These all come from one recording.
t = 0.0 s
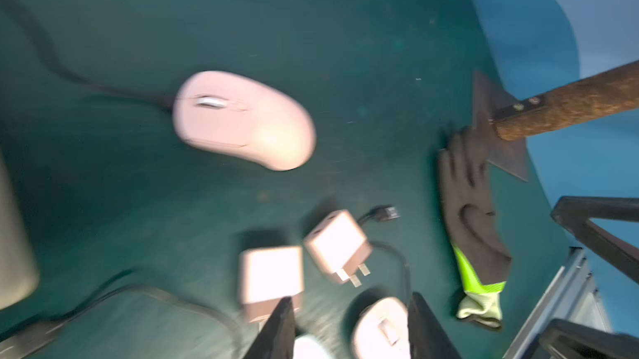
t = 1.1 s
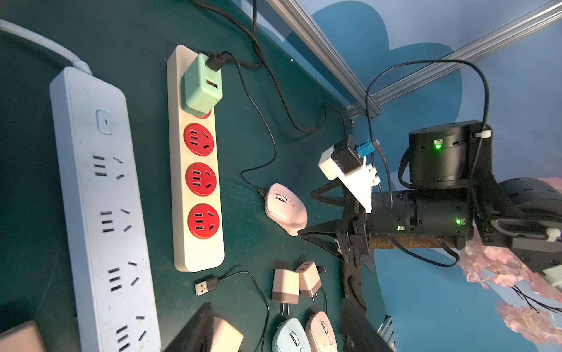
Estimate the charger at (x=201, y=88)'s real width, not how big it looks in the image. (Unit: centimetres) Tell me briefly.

About 4.2 cm.

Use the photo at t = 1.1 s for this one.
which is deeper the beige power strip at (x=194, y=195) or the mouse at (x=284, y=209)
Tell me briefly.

Farther: the mouse

